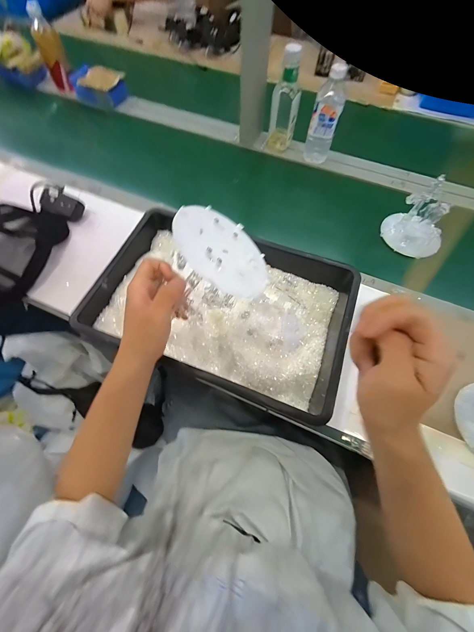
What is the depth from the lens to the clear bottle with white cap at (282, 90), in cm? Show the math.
Edge pixels: (295, 42), (277, 152)
Physical size across the view ≈ 28.7 cm
Size in pixels = √((295 - 277)² + (152 - 42)²) = 111 px
Focal length ≈ 260 px
Distance from the camera = focal length × physical size / size in pixels = 260 × 28.7 / 111 = 67.2 cm
